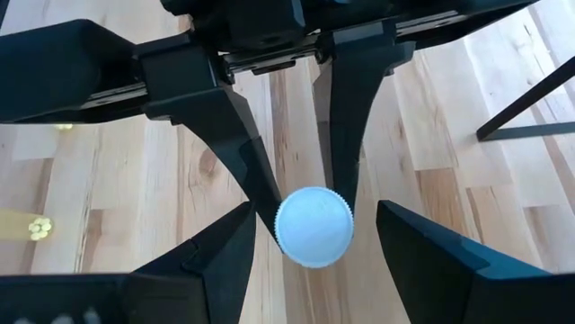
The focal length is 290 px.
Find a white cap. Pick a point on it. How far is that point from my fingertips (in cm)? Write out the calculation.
Where the fingertips would meet: pixel (322, 211), depth ≈ 10.9 cm
White cap: pixel (314, 227), depth ≈ 9.6 cm
Ahead = object depth - fingertip depth = 9.6 - 10.9 = -1.3 cm
Right of the fingertips ≈ -0.4 cm
Down from the fingertips ≈ 0.3 cm
Straight-line distance = √(ahead² + right² + down²) = √((-1.3)² + (-0.4)² + 0.3²) = 1.4 cm
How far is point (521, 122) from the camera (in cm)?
29.3
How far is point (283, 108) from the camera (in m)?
0.301
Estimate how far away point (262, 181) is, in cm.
11.7
